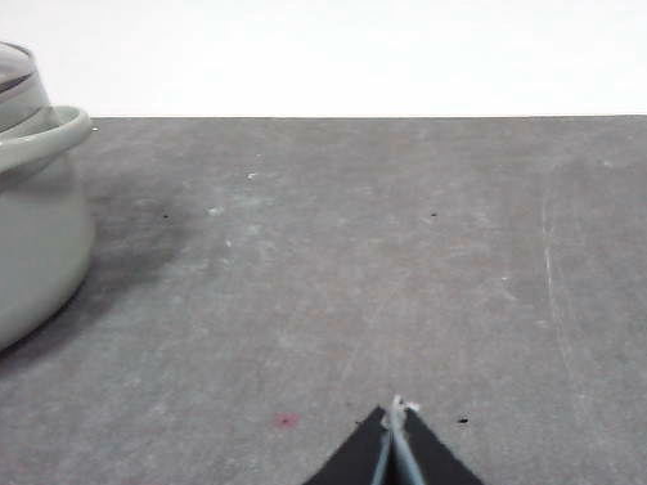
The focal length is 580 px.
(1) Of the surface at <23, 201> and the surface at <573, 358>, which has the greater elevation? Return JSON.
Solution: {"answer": "surface at <23, 201>"}
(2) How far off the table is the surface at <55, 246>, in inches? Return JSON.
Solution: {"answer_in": 2.1}
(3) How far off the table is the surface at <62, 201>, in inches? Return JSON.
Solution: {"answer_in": 2.9}
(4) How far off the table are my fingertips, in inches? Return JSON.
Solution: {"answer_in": 4.5}
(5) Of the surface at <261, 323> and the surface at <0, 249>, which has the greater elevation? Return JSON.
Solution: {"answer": "surface at <0, 249>"}
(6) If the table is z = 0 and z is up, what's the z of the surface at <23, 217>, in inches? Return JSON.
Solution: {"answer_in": 3.1}
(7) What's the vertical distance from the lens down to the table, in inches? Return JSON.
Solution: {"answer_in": 8.2}
